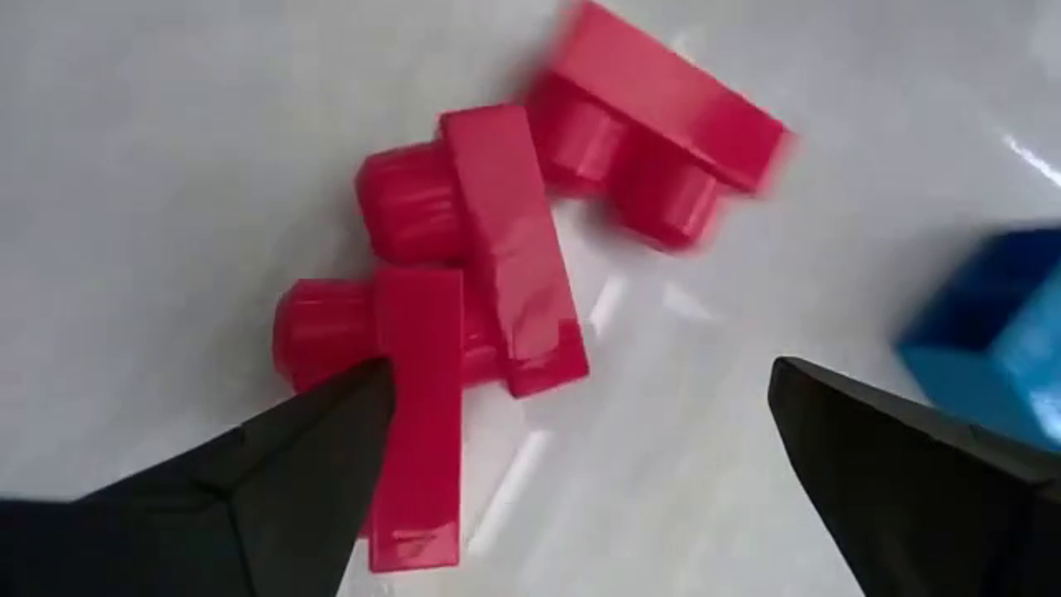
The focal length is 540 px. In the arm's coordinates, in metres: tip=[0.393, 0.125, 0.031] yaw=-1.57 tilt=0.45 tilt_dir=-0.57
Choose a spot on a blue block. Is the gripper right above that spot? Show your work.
Blue block: at (995, 339)
Spot straight below the gripper: (574, 387)
Gap right in the picture ≈ 0.124 m
Gap up in the picture ≈ 0.008 m
Picture right, in the arm's axes = (cos(yaw), sin(yaw)) = (cos(-1.57), sin(-1.57)) = (0.001, -1.000)
Picture up, in the arm's axes = (-sin(yaw), cos(yaw)) = (1.000, 0.001)
Move = gap right * picture right + gap up * picture up = 0.124 * (0.001, -1.000) + 0.008 * (1.000, 0.001) = (0.008, -0.124) m
Goal = tip + move = (0.393, 0.125) + (0.008, -0.124) = (0.401, 0.001) m
Length of the move = sqrt(0.008^2 + (-0.124)^2) = 0.124 m
Lined up (within 0.02 m)? 0.124 >= 0.02, so no
